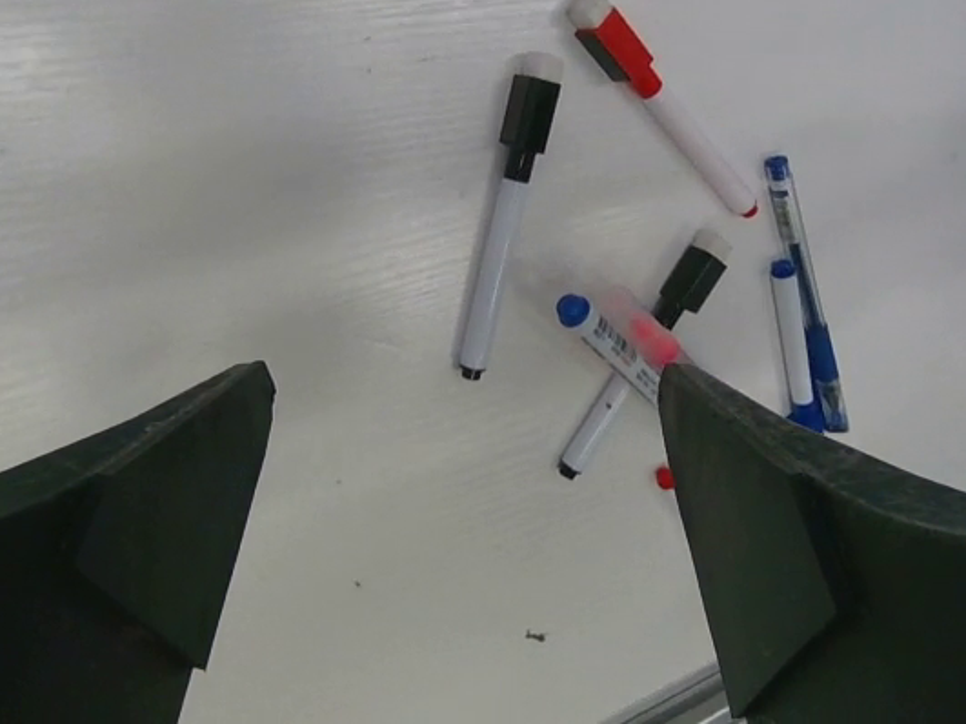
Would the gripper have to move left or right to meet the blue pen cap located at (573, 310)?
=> right
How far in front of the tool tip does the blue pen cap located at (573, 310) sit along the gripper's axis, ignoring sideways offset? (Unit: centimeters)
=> 6.4 cm
